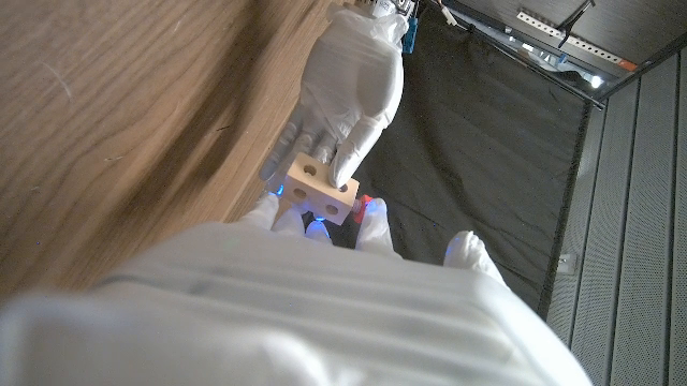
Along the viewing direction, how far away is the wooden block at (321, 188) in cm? About 21.3 cm.
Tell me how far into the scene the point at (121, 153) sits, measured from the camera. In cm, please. About 18.8 cm.
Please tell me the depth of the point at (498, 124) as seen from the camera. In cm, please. About 87.6 cm.
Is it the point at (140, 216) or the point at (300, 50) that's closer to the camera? The point at (140, 216).
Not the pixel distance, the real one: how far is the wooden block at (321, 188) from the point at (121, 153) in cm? About 15.8 cm.
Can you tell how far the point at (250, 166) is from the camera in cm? About 38.0 cm.
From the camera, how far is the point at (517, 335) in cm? About 5.9 cm.
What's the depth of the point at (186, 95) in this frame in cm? About 21.9 cm.
